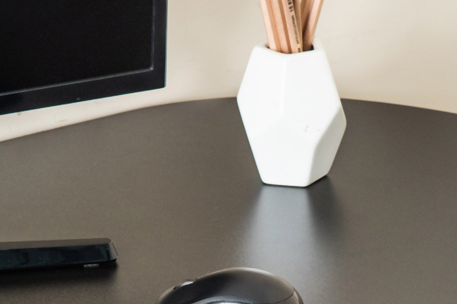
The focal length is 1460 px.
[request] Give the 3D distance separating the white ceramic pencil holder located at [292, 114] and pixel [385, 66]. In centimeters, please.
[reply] Estimated: 33.5 centimetres.
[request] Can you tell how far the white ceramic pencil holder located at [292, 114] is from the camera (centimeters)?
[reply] Approximately 111.6 centimetres.
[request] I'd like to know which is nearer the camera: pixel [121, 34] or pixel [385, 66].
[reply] Pretty sure it's pixel [121, 34].
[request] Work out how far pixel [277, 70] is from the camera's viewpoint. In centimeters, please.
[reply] Roughly 111.8 centimetres.
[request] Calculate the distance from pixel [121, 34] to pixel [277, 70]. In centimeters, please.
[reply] Straight line: 12.1 centimetres.
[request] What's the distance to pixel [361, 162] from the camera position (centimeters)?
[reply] Estimated at 119.5 centimetres.
